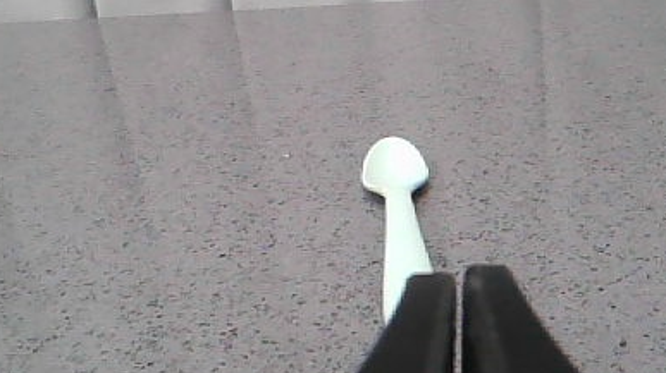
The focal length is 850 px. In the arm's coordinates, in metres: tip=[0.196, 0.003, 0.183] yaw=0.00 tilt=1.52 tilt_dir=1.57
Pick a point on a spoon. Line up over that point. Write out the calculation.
Spoon: at (393, 172)
Going straight down, the gripper lands: below the picture
Offset right in the picture ≈ -0.029 m
Offset up in the picture ≈ 0.263 m
Picture right, in the arm's axes = (cos(yaw), sin(yaw)) = (cos(0.00), sin(0.00)) = (1.000, 0.000)
Picture up, in the arm's axes = (-sin(yaw), cos(yaw)) = (0.000, 1.000)
Move = offset right × picture right + offset up × picture up = -0.029 × (1.000, 0.000) + 0.263 × (0.000, 1.000) = (-0.029, 0.263) m
Goal = tip + move = (0.196, 0.003) + (-0.029, 0.263) = (0.167, 0.266) m
Length of the move = √((-0.029)² + 0.263²) = 0.265 m
Lined up before moving (within 0.02 m)? 0.265 ≥ 0.02, so no
